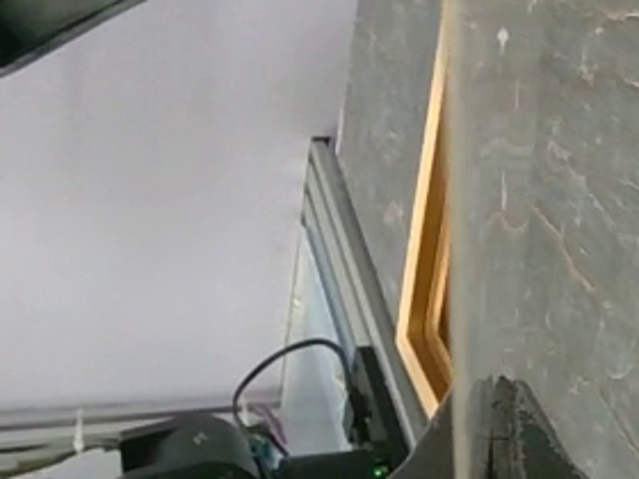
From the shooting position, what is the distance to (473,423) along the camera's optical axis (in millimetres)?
120

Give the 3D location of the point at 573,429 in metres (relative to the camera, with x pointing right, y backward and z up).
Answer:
(0.094, -0.351, -0.070)

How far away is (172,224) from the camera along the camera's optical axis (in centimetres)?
81.4

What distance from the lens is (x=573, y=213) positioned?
34.7 centimetres

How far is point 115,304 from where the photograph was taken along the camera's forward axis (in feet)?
2.789

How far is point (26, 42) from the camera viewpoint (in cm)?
39.6

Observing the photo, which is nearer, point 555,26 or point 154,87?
point 555,26

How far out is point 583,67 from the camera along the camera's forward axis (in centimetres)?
33.9

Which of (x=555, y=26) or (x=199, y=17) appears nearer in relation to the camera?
(x=555, y=26)

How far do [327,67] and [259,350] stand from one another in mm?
284

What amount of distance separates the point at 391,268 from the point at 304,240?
0.245 meters

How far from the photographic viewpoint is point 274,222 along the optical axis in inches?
32.67

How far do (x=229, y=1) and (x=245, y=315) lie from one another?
289 millimetres

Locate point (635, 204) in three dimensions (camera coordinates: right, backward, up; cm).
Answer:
(10.2, -30.6, 1.2)

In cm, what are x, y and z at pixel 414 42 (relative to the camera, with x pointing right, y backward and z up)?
(5.2, -53.0, 10.5)

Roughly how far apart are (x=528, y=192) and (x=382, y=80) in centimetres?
22.4

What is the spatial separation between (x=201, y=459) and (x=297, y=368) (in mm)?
346

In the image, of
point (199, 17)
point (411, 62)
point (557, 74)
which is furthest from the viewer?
point (199, 17)

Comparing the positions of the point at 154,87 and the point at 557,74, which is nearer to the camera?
the point at 557,74

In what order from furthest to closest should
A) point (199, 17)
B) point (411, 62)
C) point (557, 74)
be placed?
point (199, 17), point (411, 62), point (557, 74)

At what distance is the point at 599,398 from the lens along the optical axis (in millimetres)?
332

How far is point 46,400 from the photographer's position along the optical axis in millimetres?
898

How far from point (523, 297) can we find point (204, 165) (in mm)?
434
